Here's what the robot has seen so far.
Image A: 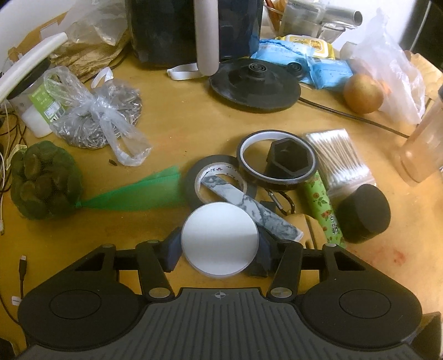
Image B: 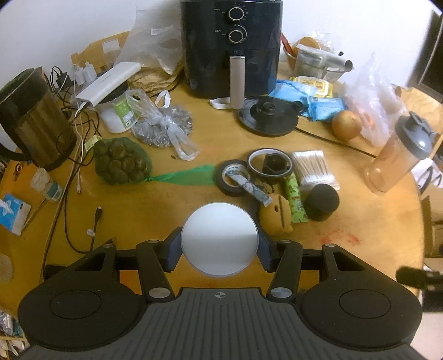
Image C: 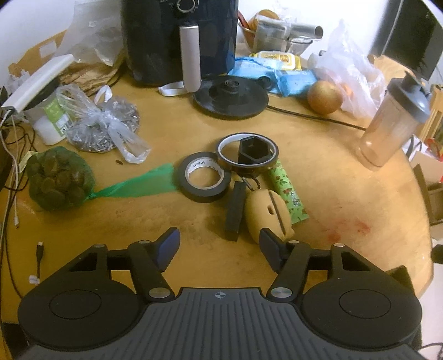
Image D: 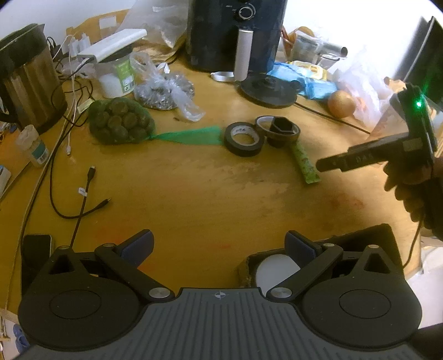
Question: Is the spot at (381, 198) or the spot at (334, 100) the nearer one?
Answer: Going with the spot at (381, 198).

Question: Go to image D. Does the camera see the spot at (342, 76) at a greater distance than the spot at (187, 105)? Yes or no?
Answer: yes

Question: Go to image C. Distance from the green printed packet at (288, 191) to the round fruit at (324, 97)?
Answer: About 22.0 cm.

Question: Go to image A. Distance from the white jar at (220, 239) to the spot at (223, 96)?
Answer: It comes to 20.0 cm.

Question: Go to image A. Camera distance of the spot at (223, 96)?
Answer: 25.2 cm from the camera.

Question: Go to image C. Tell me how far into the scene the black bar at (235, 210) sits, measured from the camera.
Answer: Looks like 22.3 cm.

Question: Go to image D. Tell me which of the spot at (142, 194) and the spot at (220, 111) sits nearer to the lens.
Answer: The spot at (142, 194) is nearer the lens.

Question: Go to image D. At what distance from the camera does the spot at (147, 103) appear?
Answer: Roughly 33.4 cm from the viewpoint.

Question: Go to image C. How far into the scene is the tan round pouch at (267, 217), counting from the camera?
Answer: That's 20.7 cm.

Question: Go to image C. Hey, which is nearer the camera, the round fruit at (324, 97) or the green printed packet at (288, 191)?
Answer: The green printed packet is closer to the camera.

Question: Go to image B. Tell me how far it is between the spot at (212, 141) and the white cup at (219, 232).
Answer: Somewhere around 30.5 cm.

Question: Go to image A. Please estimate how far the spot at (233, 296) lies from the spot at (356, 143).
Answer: roughly 27.4 cm

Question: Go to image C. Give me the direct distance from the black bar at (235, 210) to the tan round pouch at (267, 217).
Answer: Estimated: 3.6 cm.

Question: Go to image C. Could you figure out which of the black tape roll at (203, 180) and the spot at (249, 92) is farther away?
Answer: The spot at (249, 92) lies farther out.

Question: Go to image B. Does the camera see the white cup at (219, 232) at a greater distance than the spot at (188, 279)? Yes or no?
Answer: no

